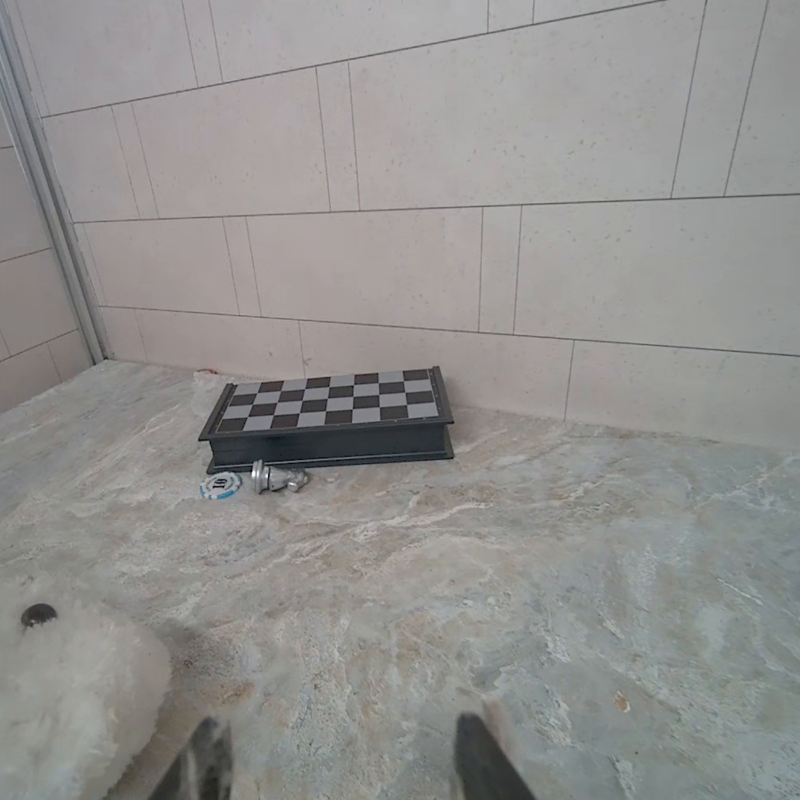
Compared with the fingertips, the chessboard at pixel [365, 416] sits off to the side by 4.0 centimeters to the right.
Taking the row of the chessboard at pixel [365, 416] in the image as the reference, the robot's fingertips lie below it.
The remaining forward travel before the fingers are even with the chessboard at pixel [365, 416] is 41.9 centimeters.
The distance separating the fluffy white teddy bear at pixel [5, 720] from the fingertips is 22.4 centimeters.
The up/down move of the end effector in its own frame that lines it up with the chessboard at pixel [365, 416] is 13.0 centimeters down.
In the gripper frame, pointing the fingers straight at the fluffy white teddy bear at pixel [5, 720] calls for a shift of 14.7 centimeters to the left and 13.0 centimeters down.
